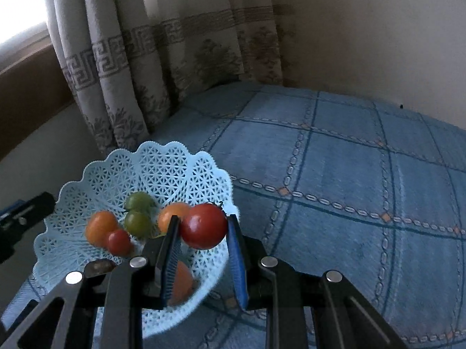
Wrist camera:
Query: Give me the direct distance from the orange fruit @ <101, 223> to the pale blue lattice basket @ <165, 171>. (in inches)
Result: 4 inches
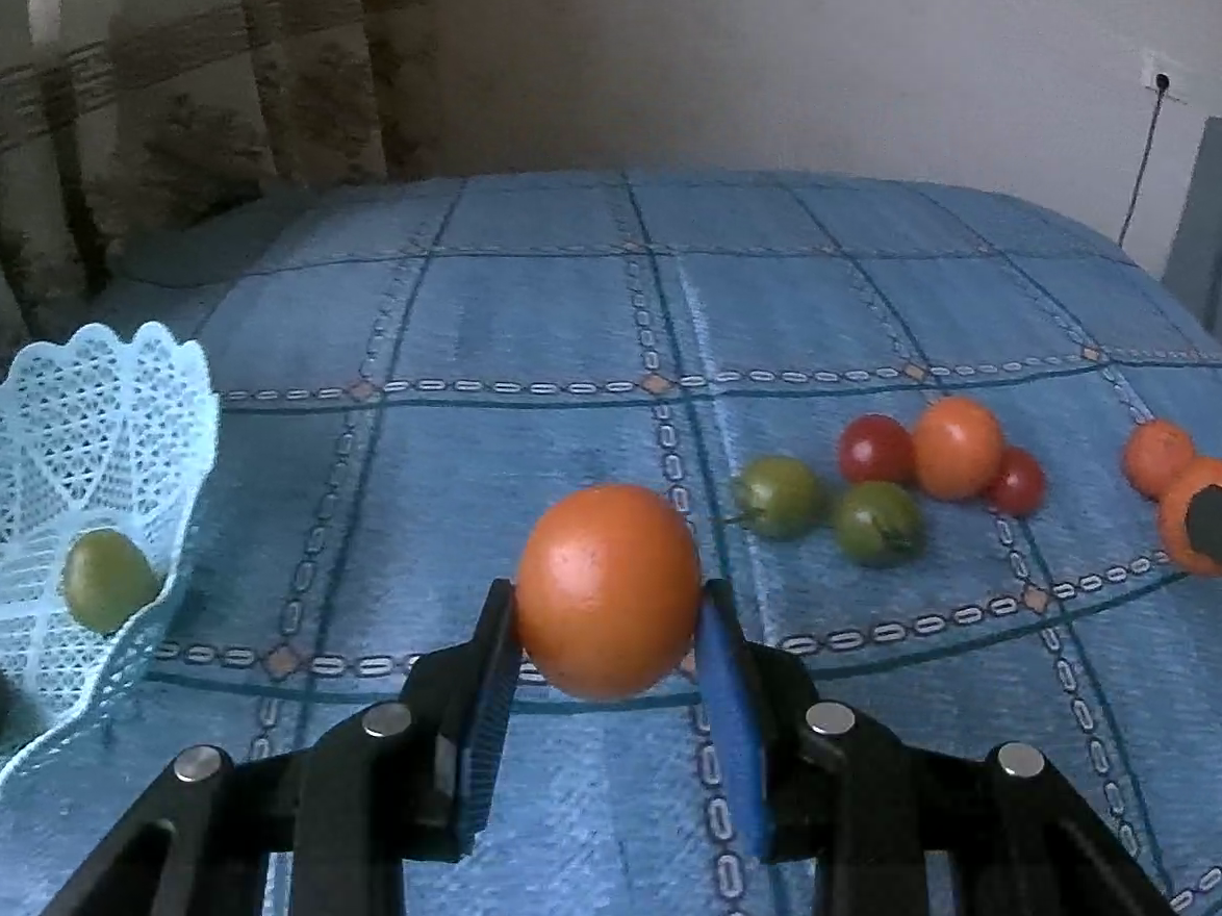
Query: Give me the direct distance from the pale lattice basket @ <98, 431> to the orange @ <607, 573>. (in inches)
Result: 10 inches
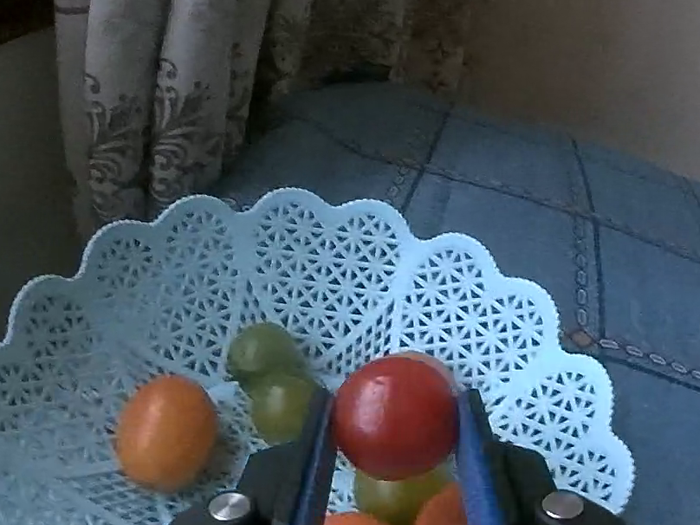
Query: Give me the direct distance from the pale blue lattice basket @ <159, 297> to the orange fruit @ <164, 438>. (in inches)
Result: 3 inches
